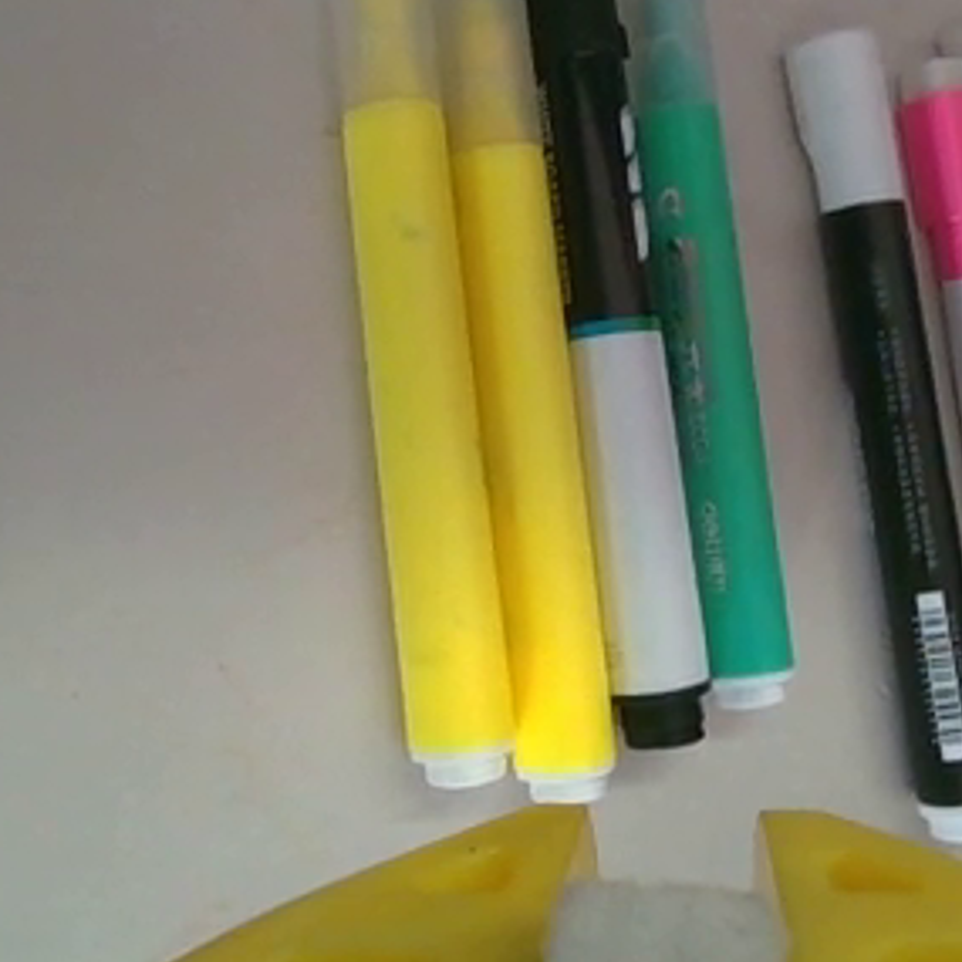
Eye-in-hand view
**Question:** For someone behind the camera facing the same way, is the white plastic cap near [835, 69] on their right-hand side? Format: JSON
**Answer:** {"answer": "yes"}

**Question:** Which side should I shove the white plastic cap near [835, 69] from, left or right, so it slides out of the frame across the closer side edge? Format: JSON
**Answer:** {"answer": "left"}

